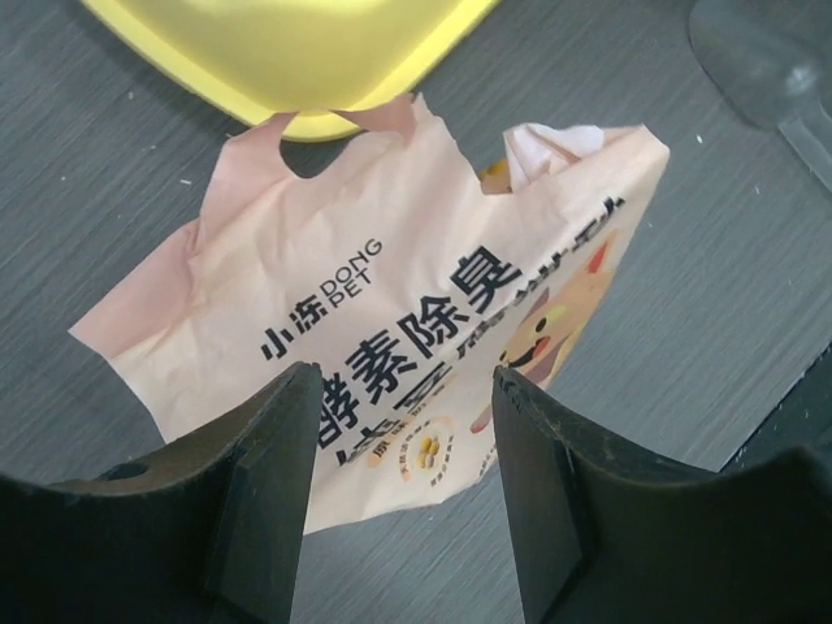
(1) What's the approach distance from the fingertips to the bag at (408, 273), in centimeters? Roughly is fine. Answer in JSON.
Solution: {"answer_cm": 6}
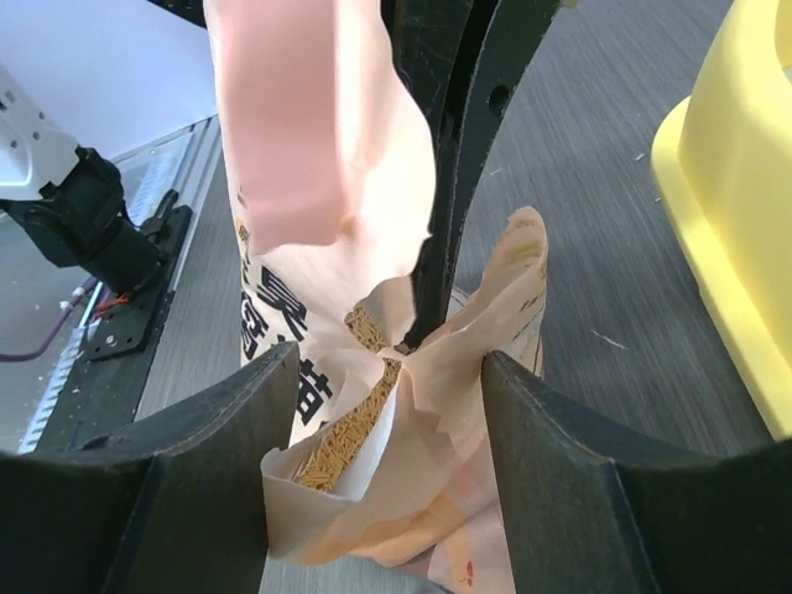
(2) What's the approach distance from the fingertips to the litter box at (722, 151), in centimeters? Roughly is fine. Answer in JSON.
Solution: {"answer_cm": 9}
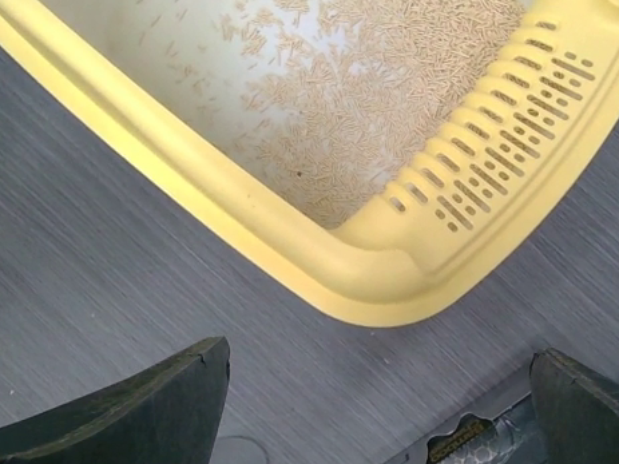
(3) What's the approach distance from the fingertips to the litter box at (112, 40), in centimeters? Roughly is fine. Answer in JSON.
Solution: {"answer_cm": 30}
